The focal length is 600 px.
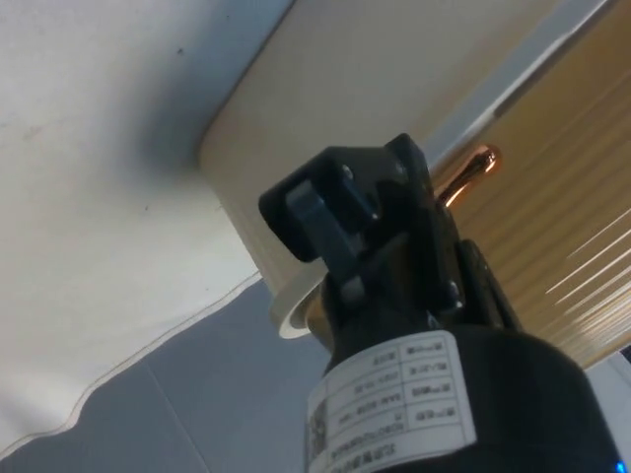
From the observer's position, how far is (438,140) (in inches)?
10.89

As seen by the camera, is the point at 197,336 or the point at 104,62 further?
the point at 197,336

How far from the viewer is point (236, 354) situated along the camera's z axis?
4.504 ft

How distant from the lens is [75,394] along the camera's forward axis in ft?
2.141

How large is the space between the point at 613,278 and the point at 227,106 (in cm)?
24.1

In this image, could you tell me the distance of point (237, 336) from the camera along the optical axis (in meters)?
1.381

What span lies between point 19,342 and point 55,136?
23.4cm

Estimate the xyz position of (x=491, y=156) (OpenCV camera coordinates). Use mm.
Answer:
(80, -42, 275)

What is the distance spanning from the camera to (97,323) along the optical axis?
1.775ft

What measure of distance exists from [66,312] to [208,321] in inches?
36.13

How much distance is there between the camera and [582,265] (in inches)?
11.12

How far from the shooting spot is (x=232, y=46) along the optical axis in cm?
34.5

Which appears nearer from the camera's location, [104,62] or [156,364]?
[104,62]

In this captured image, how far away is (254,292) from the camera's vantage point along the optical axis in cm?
139.5

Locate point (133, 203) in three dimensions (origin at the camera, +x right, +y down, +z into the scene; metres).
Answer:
(-0.128, -0.030, 0.417)

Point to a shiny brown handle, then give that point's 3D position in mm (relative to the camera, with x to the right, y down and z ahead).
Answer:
(469, 172), at (71, -35, 280)

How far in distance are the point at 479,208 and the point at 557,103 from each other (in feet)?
0.188

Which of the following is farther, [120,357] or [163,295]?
[120,357]
